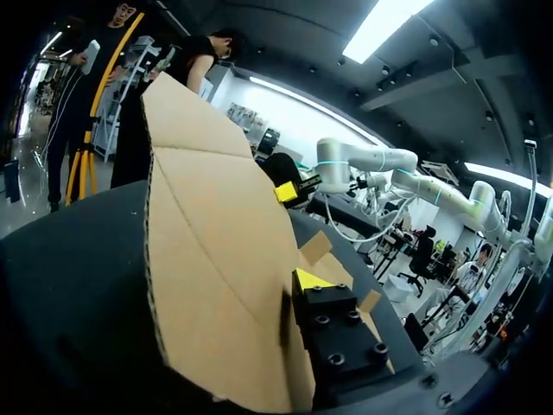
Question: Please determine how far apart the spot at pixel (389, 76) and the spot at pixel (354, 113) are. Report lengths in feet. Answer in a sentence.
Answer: That's roughly 5.6 feet.

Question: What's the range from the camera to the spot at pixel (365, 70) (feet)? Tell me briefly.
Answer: Around 8.5 feet.

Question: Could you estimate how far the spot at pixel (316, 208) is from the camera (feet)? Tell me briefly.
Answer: Looks like 4.5 feet.

